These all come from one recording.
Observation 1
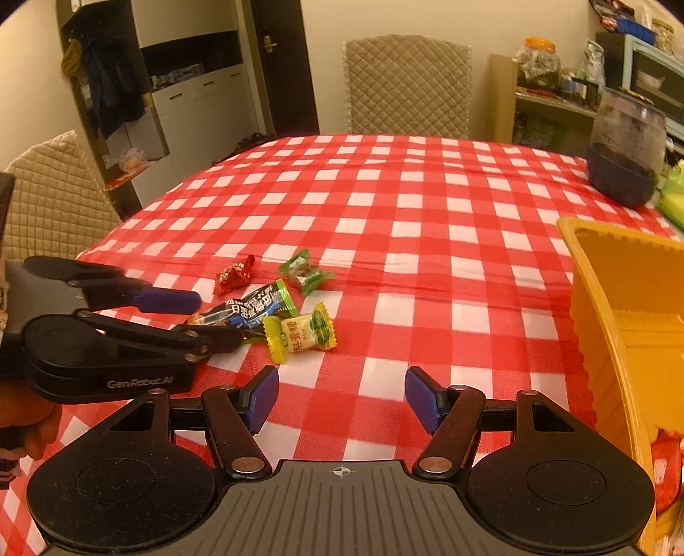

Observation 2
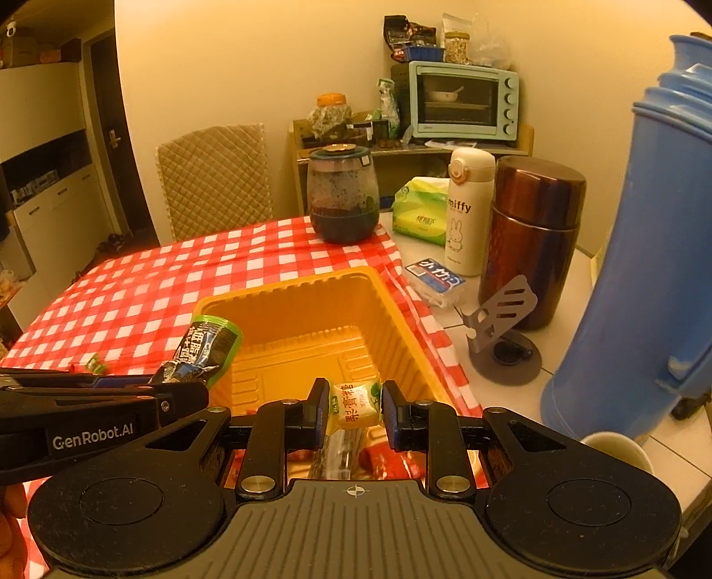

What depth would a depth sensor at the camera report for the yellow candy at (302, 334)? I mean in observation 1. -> About 20.3 cm.
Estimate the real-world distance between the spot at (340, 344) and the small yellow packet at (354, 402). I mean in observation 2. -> About 24.7 cm.
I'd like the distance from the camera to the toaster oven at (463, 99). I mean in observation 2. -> About 100.7 cm.
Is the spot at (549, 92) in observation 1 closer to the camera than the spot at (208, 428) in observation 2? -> No.
